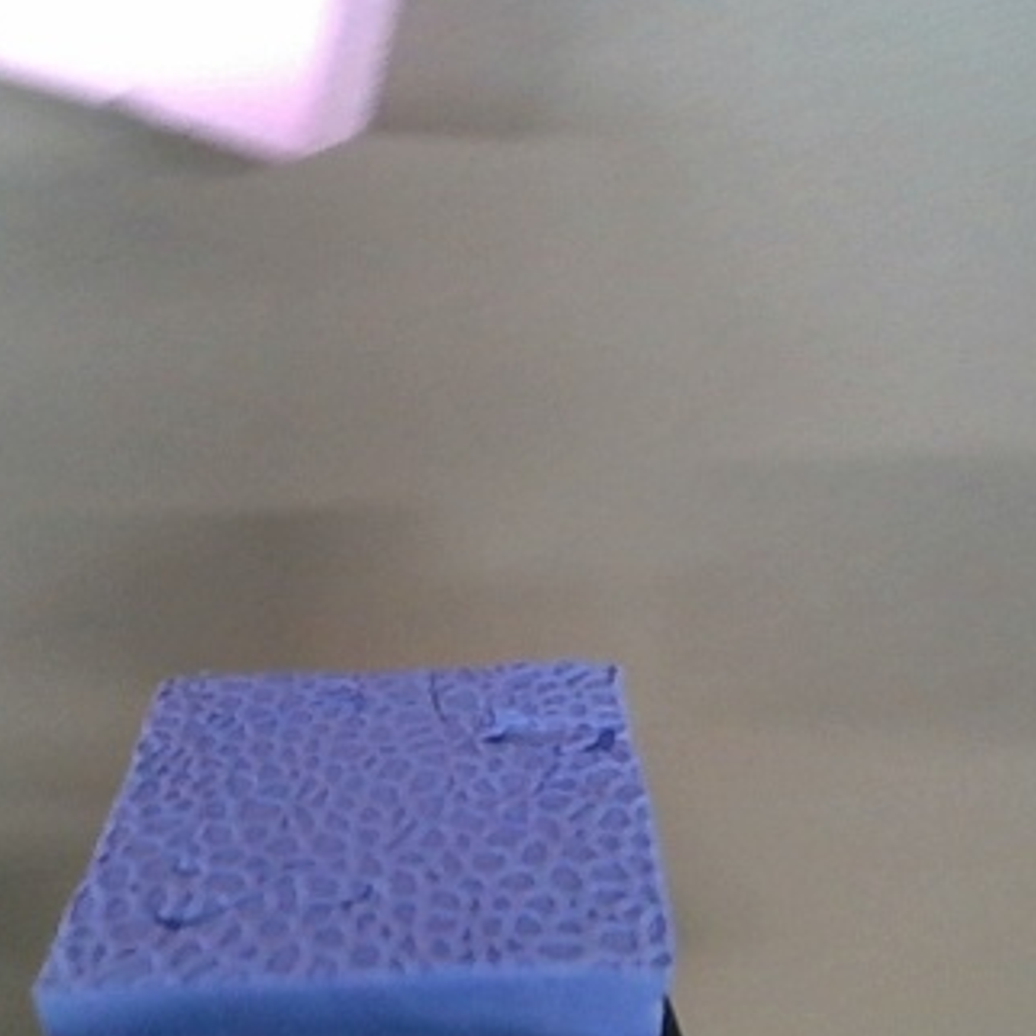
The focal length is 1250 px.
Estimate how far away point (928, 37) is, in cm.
23.7
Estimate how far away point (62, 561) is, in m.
0.298
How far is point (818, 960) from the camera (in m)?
0.325
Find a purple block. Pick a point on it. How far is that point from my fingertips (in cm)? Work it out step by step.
Where the fingertips would meet: at (395, 1008), depth ≈ 16.4 cm
Purple block: at (352, 992), depth ≈ 11.2 cm
Ahead = object depth − fingertip depth = 11.2 − 16.4 = -5.2 cm
Right of the fingertips ≈ 0.0 cm
Down from the fingertips ≈ -2.0 cm
Total distance = √(ahead² + right² + down²) = √((-5.2)² + 0.0² + (-2.0)²) = 5.6 cm
